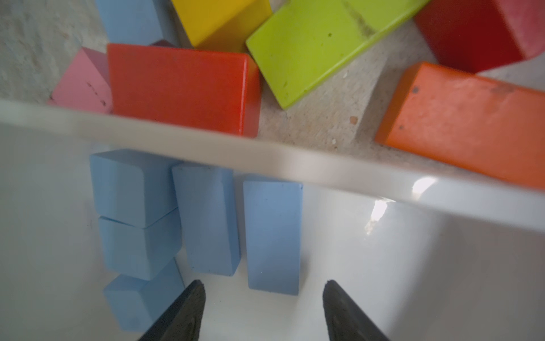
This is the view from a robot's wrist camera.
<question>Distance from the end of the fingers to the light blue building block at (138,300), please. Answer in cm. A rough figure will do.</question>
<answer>about 7 centimeters</answer>
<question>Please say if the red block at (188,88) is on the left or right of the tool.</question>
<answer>left</answer>
